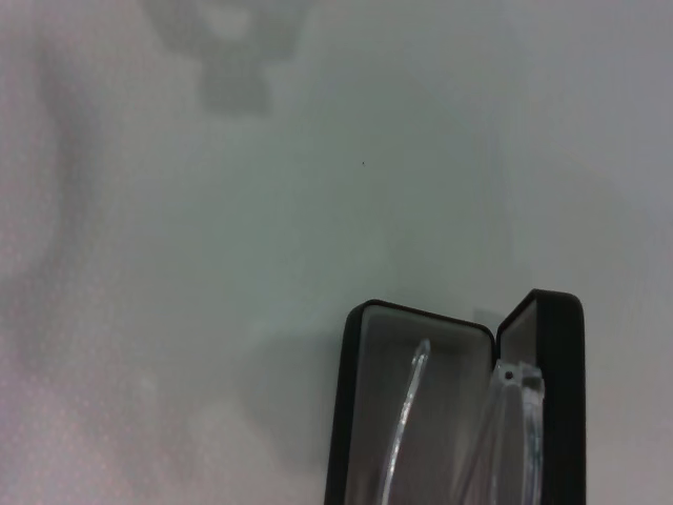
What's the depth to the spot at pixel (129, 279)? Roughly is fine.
Close to 9 inches.
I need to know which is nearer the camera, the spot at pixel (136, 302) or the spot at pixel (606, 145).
The spot at pixel (136, 302) is closest.
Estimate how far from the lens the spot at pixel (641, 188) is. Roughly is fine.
Its depth is about 14 inches.
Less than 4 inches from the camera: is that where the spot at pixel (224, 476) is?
no
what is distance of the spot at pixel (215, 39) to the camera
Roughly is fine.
11 inches, roughly.
